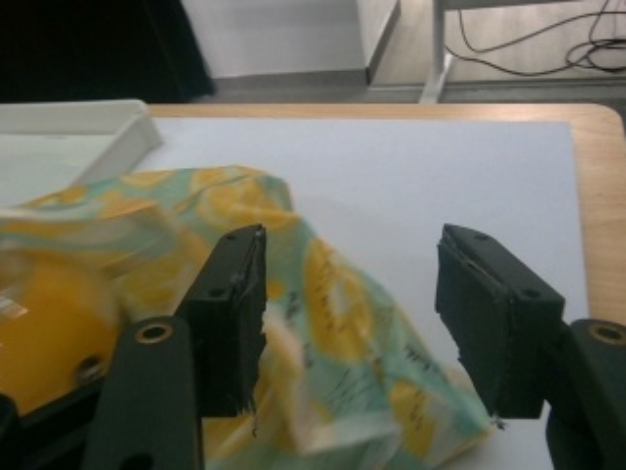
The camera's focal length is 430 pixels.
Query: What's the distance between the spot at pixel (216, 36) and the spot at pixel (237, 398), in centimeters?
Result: About 195.9 centimeters, straight-line.
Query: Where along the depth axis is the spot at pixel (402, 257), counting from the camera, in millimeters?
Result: About 277 millimeters from the camera.
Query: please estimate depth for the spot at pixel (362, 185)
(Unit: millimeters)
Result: Close to 334 millimeters.
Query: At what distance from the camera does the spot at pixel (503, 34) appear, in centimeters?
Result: The depth is 178.9 centimeters.
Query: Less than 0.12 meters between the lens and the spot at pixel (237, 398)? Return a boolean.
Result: True
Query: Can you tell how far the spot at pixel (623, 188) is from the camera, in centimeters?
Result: 30.1 centimeters.
